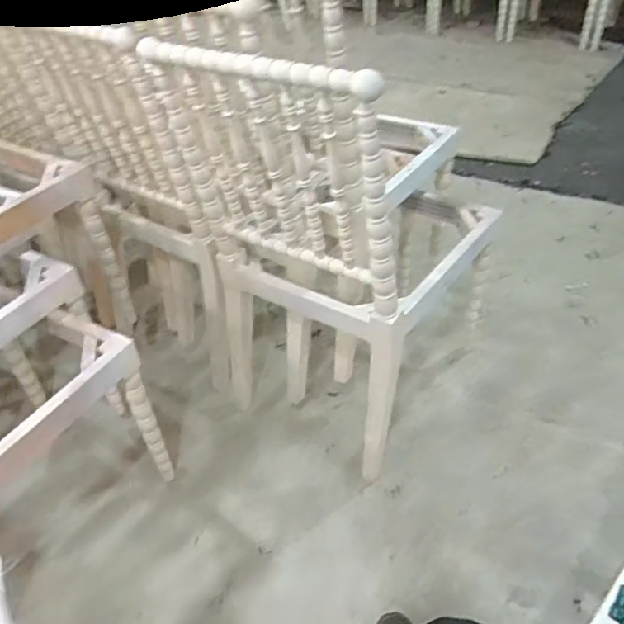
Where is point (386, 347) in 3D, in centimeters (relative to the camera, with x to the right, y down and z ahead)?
(13.9, 6.5, 104.4)

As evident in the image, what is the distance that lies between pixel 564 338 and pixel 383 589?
761 mm

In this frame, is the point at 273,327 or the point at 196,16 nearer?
the point at 196,16

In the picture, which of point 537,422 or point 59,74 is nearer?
point 59,74

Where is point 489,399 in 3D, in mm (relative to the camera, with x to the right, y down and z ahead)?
(450, 221, 1429)

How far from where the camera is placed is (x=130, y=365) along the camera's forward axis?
1.026 m

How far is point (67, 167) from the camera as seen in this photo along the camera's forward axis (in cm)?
116.6

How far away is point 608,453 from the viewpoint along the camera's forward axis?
1284 millimetres

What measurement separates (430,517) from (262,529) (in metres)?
0.350

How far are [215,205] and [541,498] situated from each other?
0.942m

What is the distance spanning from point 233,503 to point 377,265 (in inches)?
25.52

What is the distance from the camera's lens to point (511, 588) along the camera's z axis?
3.680 ft

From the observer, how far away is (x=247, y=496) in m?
1.229

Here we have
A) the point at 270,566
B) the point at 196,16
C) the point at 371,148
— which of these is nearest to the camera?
the point at 371,148

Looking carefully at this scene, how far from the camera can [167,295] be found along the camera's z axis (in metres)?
1.504

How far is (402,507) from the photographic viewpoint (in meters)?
1.196

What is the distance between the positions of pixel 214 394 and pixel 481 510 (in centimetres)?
68.1

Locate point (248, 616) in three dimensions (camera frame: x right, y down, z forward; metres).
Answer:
(-0.122, 0.579, 1.070)

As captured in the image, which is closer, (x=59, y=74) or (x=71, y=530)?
(x=59, y=74)

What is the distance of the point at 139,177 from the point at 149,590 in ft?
2.777

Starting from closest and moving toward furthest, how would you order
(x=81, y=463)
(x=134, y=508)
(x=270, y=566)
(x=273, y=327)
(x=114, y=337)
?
(x=114, y=337), (x=270, y=566), (x=134, y=508), (x=81, y=463), (x=273, y=327)

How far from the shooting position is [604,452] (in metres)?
1.290

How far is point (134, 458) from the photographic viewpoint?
1346 mm
